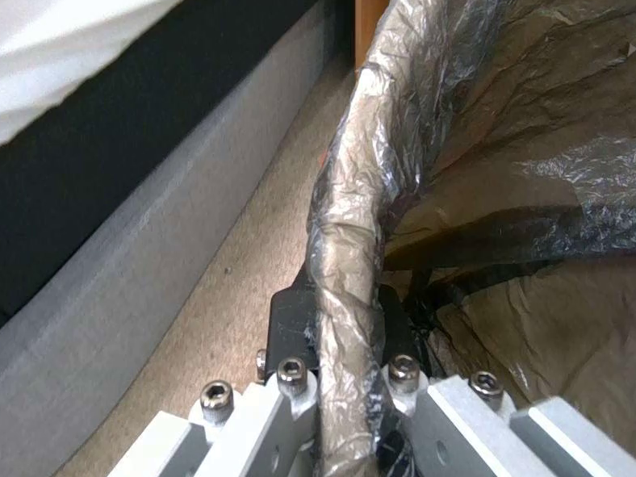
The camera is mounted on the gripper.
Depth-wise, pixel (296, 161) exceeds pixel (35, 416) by 13.3 inches.
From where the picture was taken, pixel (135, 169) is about 15.8 inches away.
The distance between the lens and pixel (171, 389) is 19.2 inches.
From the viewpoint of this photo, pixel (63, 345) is 14.4 inches away.
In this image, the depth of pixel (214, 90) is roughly 18.3 inches.
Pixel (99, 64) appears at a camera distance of 13.0 inches.
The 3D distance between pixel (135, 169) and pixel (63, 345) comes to 5.9 inches.
